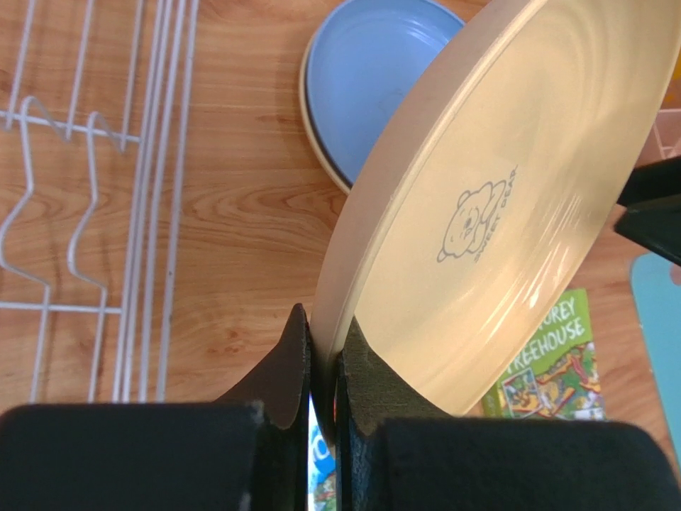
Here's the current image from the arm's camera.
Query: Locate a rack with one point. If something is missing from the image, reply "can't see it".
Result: (28, 160)
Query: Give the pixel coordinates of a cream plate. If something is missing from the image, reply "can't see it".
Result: (497, 202)
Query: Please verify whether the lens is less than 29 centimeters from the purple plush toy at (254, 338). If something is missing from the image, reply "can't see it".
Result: can't see it
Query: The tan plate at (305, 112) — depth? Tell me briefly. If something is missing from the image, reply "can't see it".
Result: Somewhere near 34.8 centimeters.
